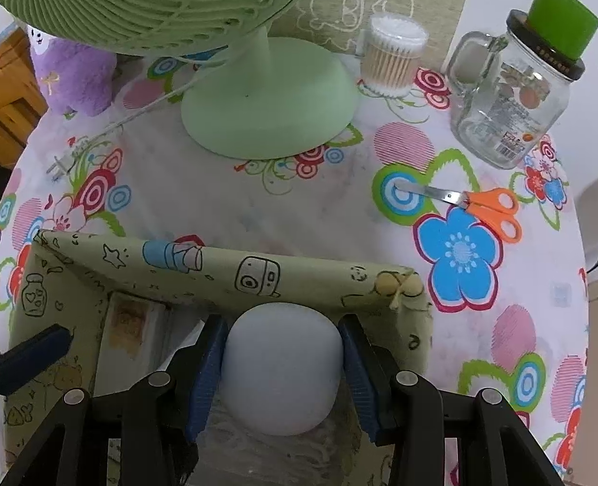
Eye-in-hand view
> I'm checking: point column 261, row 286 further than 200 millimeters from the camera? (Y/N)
N
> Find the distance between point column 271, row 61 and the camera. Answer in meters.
0.244 meters
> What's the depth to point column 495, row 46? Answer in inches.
6.0 inches
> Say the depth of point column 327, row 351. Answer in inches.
4.0 inches
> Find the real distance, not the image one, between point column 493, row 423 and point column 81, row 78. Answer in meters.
0.403 meters
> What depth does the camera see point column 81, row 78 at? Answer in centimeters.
21.8 centimeters
